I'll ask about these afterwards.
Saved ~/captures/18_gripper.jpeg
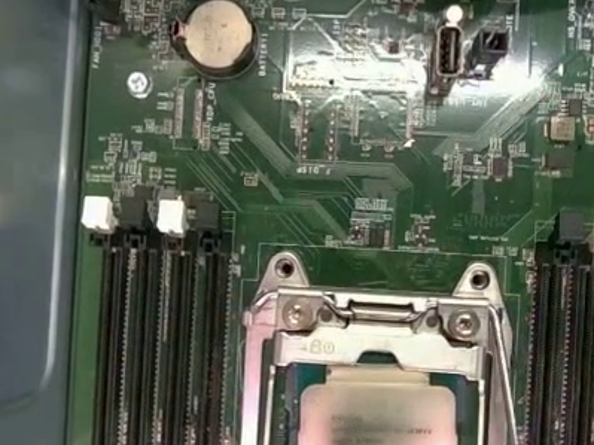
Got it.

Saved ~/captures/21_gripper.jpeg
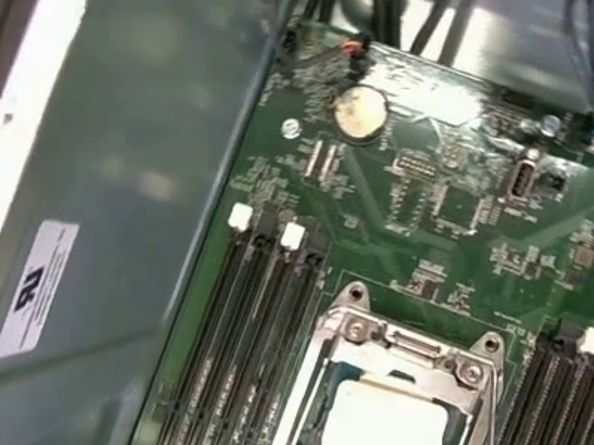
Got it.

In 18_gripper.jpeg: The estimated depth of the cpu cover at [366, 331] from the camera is 16 cm.
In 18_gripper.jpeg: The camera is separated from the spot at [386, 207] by 17 cm.
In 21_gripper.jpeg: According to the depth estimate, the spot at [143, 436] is 23 cm from the camera.
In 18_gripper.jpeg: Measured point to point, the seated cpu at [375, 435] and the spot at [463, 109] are 10 cm apart.
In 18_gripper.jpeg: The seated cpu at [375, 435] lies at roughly 16 cm from the camera.
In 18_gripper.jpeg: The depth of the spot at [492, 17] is 17 cm.
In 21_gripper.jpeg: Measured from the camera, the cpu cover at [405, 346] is 22 cm away.
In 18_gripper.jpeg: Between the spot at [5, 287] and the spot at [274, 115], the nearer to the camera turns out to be the spot at [5, 287].
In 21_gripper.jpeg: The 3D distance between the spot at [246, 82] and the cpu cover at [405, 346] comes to 11 cm.
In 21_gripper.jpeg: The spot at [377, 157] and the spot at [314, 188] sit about 3 cm from each other.
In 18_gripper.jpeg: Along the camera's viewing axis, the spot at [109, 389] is 17 cm out.
